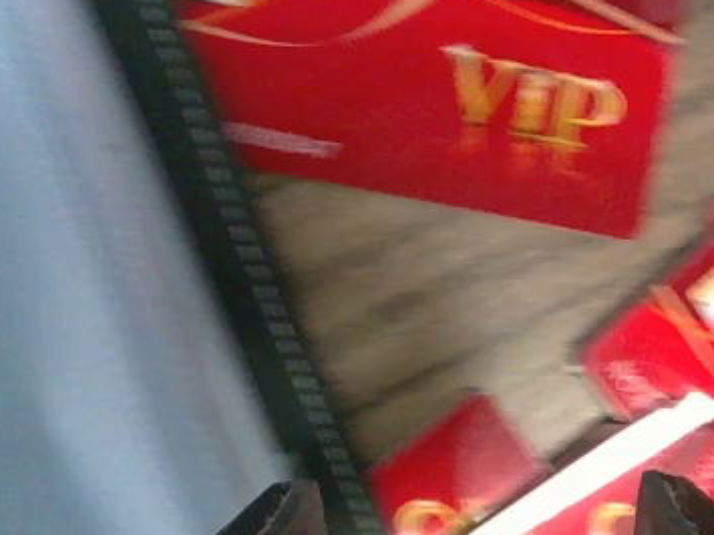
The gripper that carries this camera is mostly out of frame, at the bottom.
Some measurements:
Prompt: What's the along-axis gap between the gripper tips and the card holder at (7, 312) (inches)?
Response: 0.5 inches

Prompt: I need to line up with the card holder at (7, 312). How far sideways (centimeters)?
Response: 5.9 centimeters to the left

